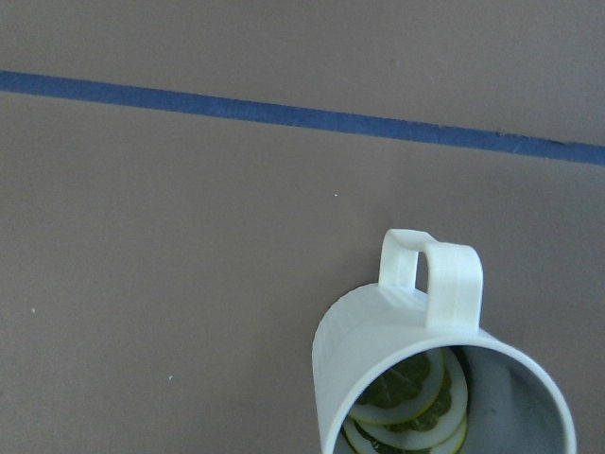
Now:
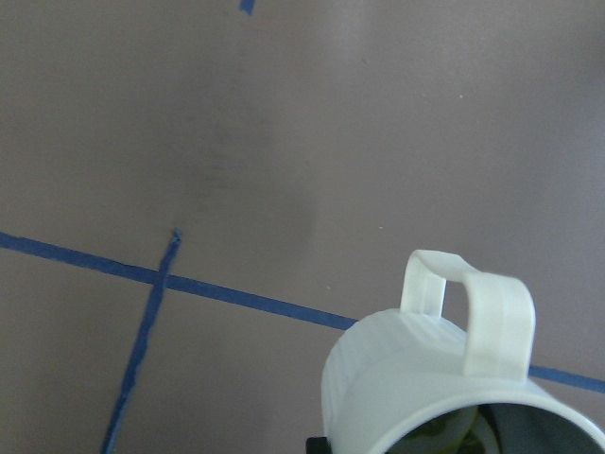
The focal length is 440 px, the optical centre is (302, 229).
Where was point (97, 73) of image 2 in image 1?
out of view
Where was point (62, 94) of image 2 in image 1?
out of view
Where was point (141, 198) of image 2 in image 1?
out of view
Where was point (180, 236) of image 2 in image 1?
out of view
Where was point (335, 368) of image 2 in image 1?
moved
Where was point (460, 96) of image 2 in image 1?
out of view
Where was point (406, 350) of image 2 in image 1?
moved
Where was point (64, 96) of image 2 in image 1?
out of view
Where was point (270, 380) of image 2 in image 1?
out of view
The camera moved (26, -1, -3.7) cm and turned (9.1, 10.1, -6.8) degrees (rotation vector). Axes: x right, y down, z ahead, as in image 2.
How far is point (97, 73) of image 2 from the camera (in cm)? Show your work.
Match in image 1: out of view, so can't triangulate
Estimated depth ≈ 30.1 cm
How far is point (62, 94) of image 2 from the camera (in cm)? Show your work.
Match in image 1: out of view, so can't triangulate
Estimated depth ≈ 29.6 cm
